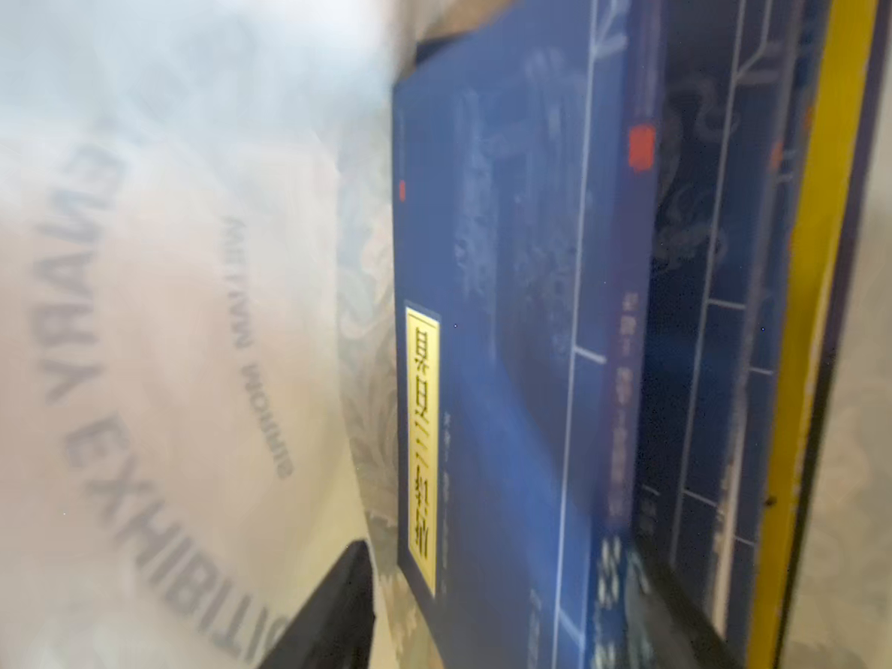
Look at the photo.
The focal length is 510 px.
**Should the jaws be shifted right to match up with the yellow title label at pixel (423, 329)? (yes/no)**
no

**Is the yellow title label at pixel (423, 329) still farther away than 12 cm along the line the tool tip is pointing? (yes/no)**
no

